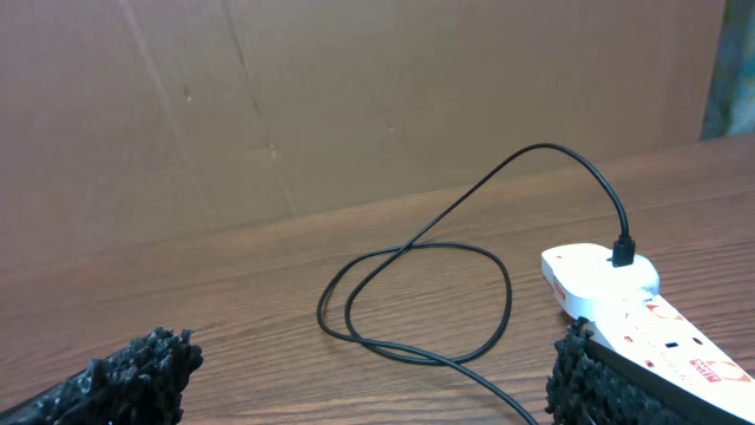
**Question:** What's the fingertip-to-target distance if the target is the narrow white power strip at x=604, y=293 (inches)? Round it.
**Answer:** about 10 inches

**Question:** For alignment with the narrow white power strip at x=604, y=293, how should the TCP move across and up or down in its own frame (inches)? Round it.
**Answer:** right by 7 inches / down by 4 inches

